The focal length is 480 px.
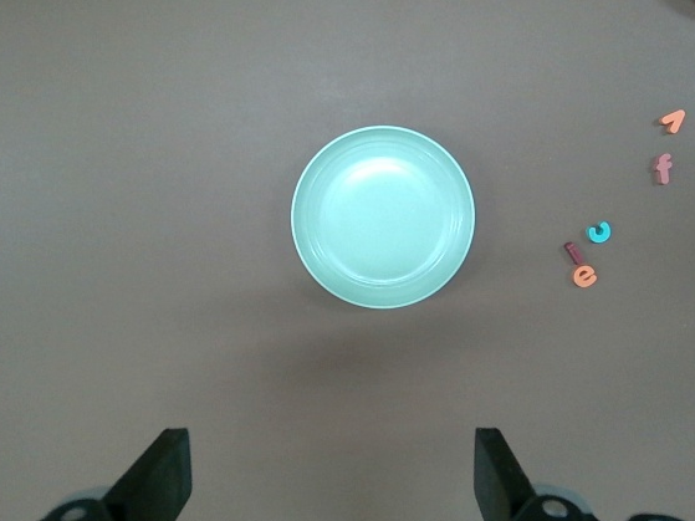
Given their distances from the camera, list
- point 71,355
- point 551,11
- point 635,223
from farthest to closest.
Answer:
point 71,355 → point 635,223 → point 551,11

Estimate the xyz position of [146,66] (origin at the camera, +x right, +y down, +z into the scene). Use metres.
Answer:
(-0.214, -0.207, 0.516)

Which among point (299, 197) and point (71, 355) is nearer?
point (299, 197)

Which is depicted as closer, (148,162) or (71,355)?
(148,162)

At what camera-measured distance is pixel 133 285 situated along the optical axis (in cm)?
55.7

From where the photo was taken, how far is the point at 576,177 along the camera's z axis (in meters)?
0.53

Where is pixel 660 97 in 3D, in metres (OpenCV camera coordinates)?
(0.344, -0.179, 0.511)

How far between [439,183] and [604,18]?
0.25 meters

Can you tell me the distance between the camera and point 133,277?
55.6cm

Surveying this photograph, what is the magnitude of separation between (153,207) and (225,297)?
0.13 m

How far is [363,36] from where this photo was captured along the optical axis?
0.51m

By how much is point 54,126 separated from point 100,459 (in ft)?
1.29

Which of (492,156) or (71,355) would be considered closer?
(492,156)

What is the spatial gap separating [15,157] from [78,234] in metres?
0.10

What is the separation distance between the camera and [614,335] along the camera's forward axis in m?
0.56

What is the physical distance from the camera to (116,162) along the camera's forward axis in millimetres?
534

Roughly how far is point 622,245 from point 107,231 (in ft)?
1.92

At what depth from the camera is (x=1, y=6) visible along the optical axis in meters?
0.51

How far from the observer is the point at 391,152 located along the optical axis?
0.52 meters

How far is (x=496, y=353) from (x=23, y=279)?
1.817 feet

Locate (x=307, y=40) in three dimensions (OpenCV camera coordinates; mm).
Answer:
(-42, -233, 508)

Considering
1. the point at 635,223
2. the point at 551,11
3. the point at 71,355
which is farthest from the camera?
the point at 71,355

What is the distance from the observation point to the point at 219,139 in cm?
52.8
